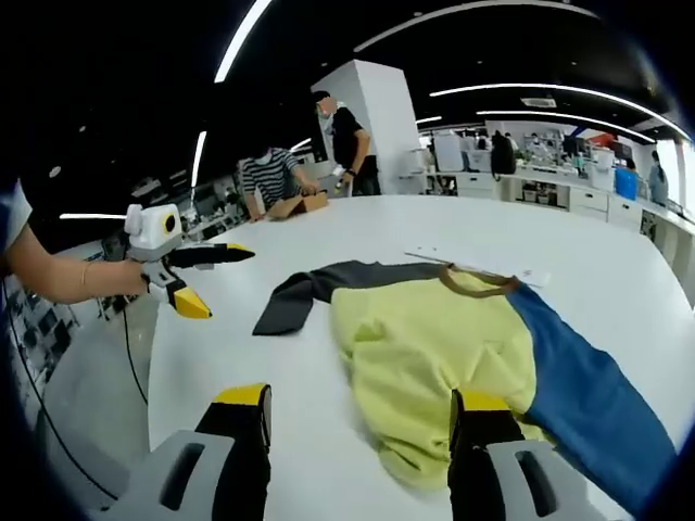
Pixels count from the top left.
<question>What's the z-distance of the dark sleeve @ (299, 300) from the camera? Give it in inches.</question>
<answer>14.6</answer>
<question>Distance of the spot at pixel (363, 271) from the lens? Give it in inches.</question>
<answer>16.8</answer>
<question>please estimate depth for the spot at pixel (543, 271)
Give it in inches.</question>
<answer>11.9</answer>
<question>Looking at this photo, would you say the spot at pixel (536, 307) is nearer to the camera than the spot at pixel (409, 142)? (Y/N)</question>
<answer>Y</answer>
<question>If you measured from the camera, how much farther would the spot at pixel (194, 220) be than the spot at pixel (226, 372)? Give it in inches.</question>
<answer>166.6</answer>
